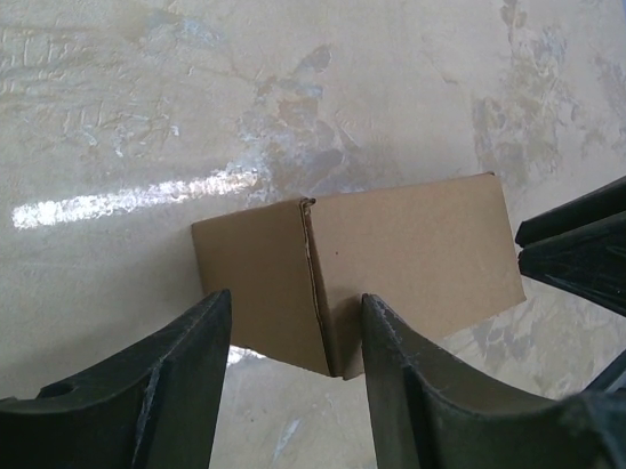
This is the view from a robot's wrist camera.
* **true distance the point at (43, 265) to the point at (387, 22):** 27.1 cm
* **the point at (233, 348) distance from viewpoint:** 23.3 cm
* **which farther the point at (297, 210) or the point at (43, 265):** the point at (43, 265)
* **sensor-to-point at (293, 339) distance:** 16.2 cm
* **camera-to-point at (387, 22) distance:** 31.9 cm
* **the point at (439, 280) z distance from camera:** 17.2 cm
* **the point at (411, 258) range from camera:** 16.5 cm
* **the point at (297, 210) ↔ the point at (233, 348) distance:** 11.7 cm
